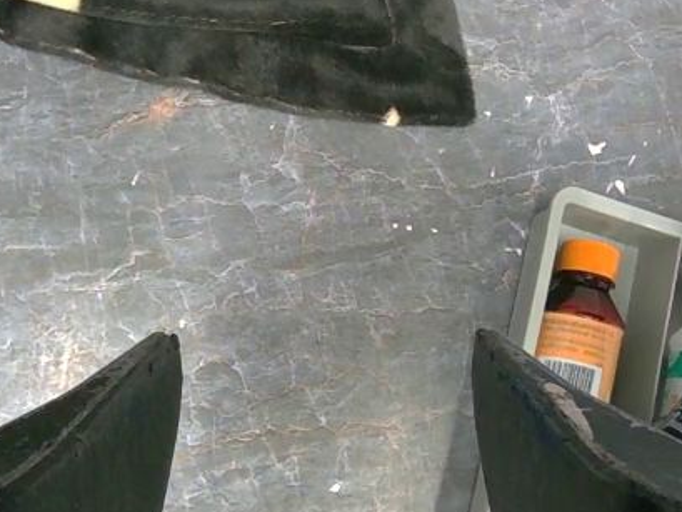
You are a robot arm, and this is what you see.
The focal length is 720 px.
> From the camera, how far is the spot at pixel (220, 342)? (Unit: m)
0.34 metres
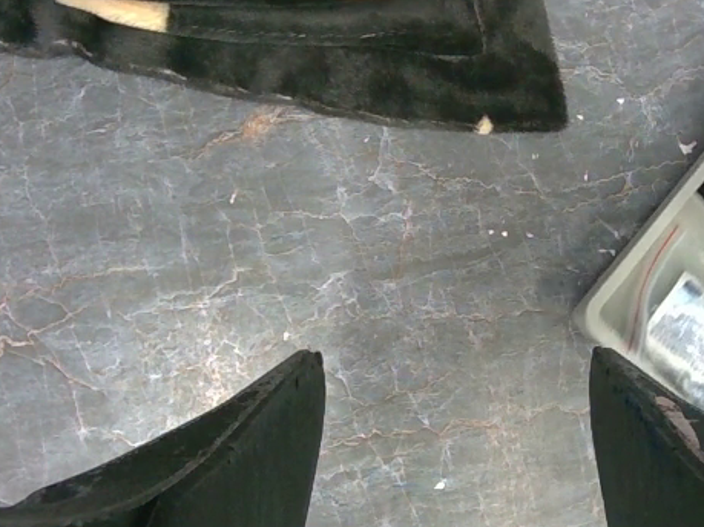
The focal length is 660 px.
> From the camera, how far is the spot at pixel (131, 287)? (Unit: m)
0.33 metres
